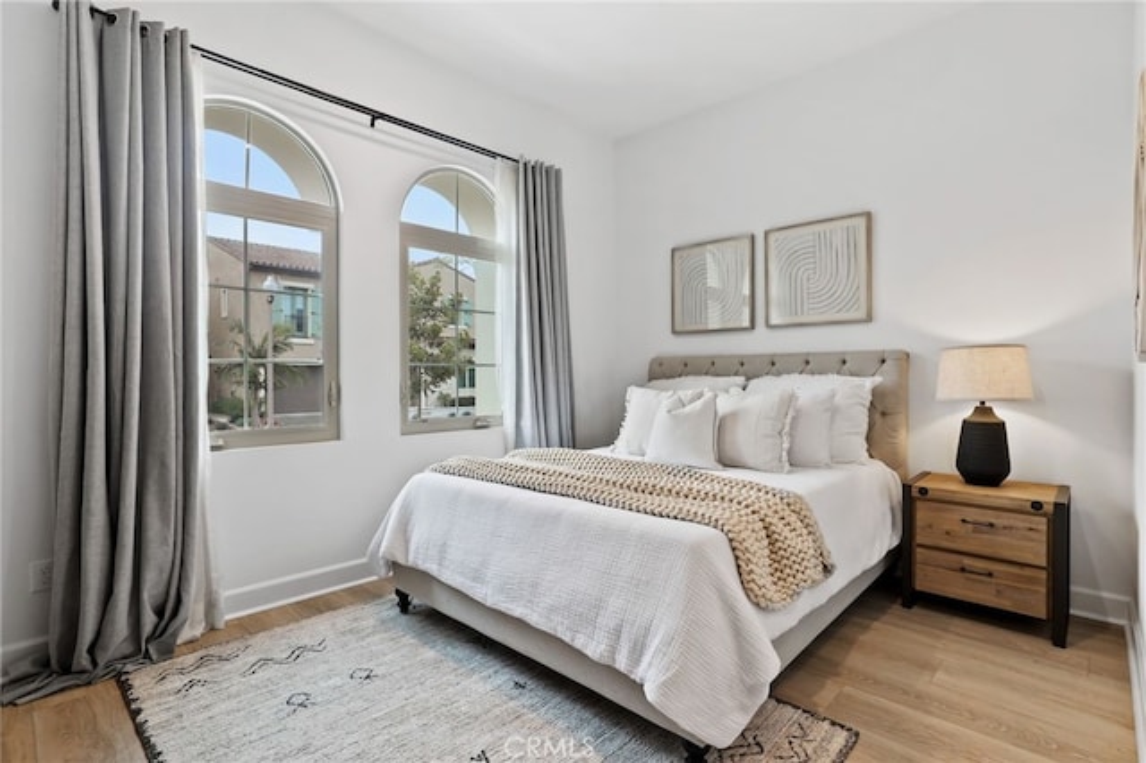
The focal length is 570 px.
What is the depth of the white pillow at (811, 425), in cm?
274.0
